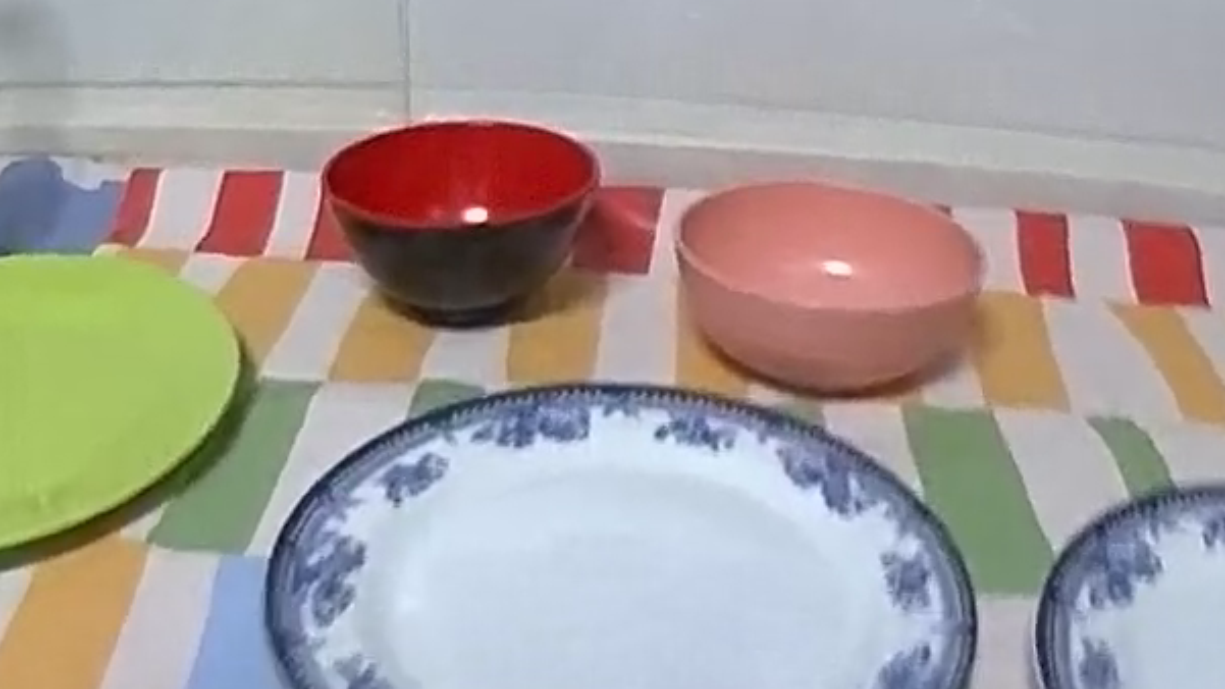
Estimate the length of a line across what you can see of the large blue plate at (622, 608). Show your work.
True size ≈ 20.2 cm
Opposite edges: (265, 619), (977, 619)
Apparent size = 977 − 265 = 712 px
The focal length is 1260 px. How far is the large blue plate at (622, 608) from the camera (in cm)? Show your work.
Distance from the camera = focal length × true size ÷ apparent size = 1260 × 20.2 ÷ 712 = 35.7 cm
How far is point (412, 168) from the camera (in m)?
0.525
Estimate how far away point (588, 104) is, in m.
0.599
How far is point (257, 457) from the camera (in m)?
0.409
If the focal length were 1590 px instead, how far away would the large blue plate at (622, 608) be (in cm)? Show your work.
Distance from the camera = focal length × true size ÷ apparent size = 1590 × 20.2 ÷ 712 = 45.1 cm
